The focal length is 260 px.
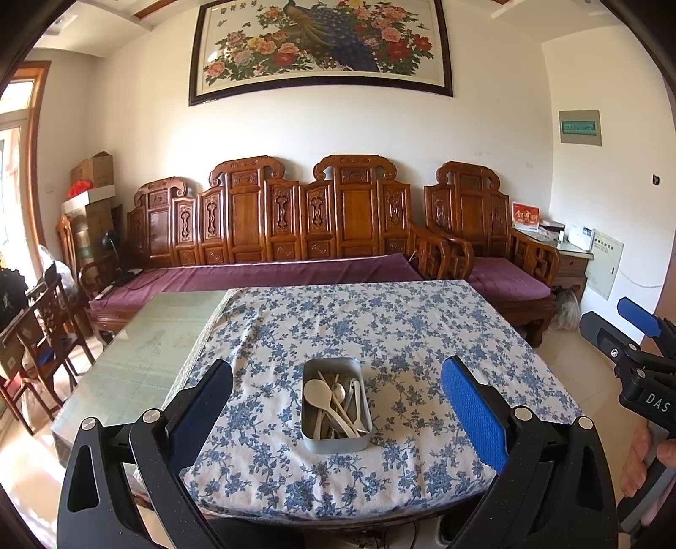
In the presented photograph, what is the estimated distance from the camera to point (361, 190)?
1.556 meters

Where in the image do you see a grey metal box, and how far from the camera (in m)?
(337, 444), 0.381 m

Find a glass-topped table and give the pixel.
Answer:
[161, 338]

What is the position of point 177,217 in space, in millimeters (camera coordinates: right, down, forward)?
(-1142, -495, 1548)

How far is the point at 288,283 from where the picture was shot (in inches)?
51.53

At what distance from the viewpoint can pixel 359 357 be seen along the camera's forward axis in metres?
0.642

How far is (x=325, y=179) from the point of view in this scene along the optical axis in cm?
154.4

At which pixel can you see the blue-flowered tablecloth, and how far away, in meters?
[380, 329], 0.752 meters

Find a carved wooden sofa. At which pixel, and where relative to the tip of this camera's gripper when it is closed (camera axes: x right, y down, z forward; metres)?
(296, 236), offset (-0.261, -0.354, 1.476)

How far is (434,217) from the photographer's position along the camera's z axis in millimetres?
1606

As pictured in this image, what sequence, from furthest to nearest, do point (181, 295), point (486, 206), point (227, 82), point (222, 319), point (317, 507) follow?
point (486, 206) → point (227, 82) → point (181, 295) → point (222, 319) → point (317, 507)

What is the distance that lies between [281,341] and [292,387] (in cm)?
18.0

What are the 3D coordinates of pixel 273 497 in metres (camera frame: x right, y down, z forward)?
(-0.104, 0.343, 0.311)

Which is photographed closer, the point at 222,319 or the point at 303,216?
the point at 222,319

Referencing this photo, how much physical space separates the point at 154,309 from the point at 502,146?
7.776ft

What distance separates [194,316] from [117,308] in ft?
2.677

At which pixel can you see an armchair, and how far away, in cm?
(499, 249), 163.4 cm

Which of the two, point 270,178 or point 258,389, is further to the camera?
point 270,178

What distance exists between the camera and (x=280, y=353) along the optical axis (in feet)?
2.168

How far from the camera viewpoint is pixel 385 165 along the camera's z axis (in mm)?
1508

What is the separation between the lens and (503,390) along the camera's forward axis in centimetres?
49.0

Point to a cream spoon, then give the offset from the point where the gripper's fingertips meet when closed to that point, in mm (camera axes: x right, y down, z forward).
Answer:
[317,390], offset (-41, 175, 367)

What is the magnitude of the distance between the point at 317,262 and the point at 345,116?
0.973 meters
